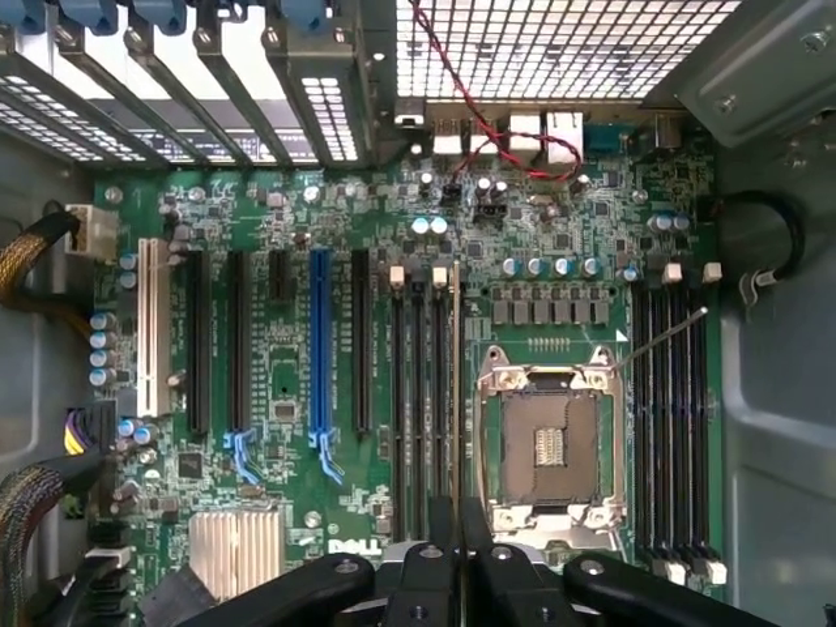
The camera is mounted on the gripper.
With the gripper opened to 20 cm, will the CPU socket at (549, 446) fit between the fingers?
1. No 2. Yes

2.

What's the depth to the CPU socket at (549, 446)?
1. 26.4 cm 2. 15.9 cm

1.

